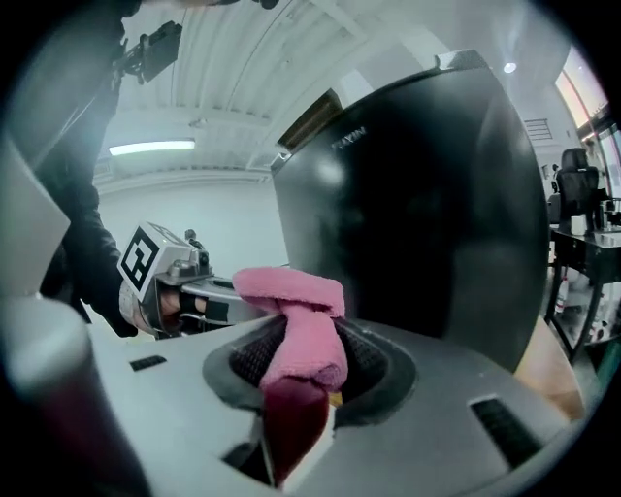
- estimated depth of the surface at x=214, y=251: 9.2 feet
- cloth pixel: x=292, y=290
- the surface at x=178, y=191 camera range: 7.6 feet
